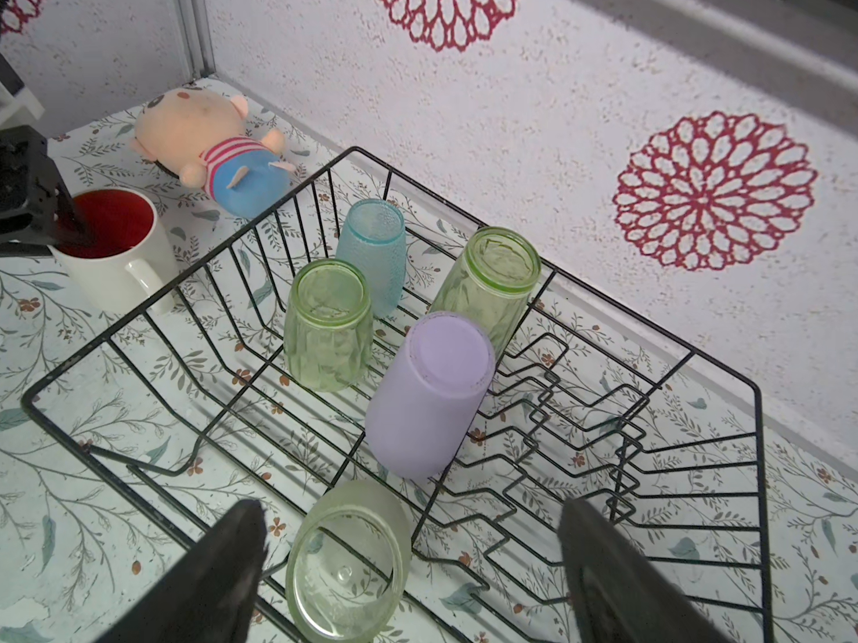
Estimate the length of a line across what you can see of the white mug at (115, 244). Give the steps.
Physical size ≈ 11.0 cm
Edge pixels: (76, 194), (153, 293)
Apparent size = √((153 − 76)² + (293 − 194)²) = 125 px
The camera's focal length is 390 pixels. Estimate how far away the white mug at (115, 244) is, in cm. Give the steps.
Depth = focal length × physical size ÷ apparent size = 390 × 11.0 ÷ 125 = 34.3 cm
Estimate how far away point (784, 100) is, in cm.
33.7
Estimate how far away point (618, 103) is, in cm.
40.3
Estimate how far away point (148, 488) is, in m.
0.310
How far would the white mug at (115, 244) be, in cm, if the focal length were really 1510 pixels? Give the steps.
Depth = focal length × physical size ÷ apparent size = 1510 × 11.0 ÷ 125 = 132.9 cm
